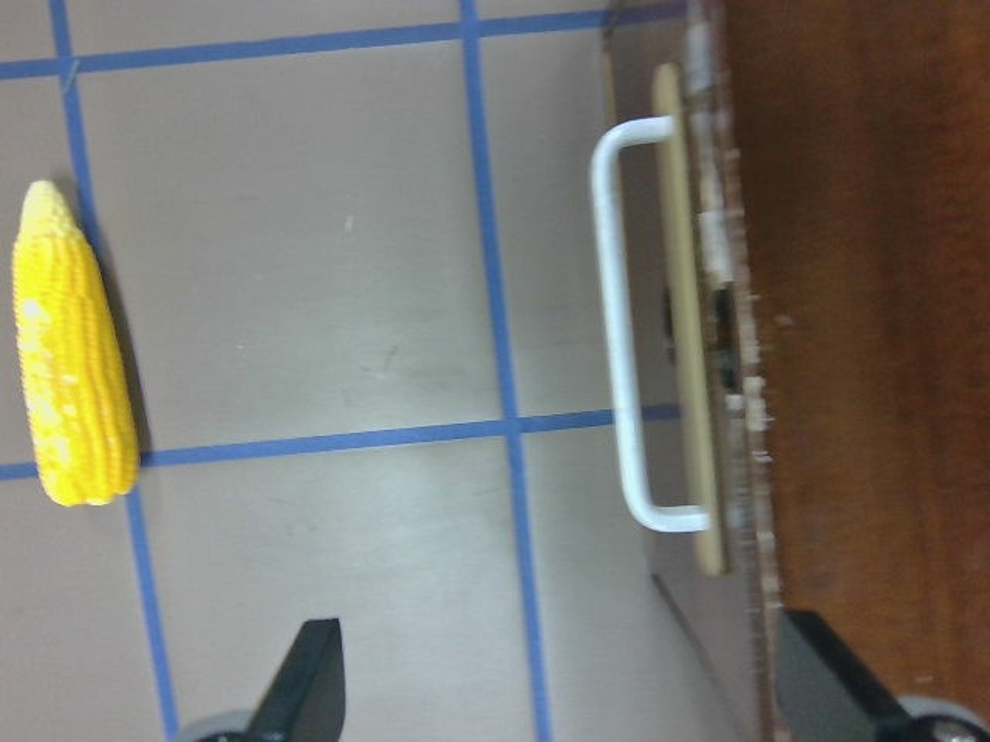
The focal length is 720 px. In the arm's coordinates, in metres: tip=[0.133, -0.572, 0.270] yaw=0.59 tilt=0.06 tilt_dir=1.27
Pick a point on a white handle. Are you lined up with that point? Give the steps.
White handle: at (678, 518)
Where the gripper would land: (501, 434)
Offset right in the picture ≈ 0.073 m
Offset up in the picture ≈ -0.022 m
Picture right, in the arm's axes = (cos(yaw), sin(yaw)) = (cos(0.59), sin(0.59)) = (0.831, 0.556)
Picture up, in the arm's axes = (-sin(yaw), cos(yaw)) = (-0.556, 0.831)
Move = offset right * picture right + offset up * picture up = 0.073 * (0.831, 0.556) + (-0.022) * (-0.556, 0.831) = (0.073, 0.022) m
New position = tip + move = (0.133, -0.572) + (0.073, 0.022) = (0.206, -0.550) m
Length of the move = sqrt(0.073^2 + 0.022^2) = 0.076 m
Lined up (within 0.02 m)? 0.076 >= 0.02, so no
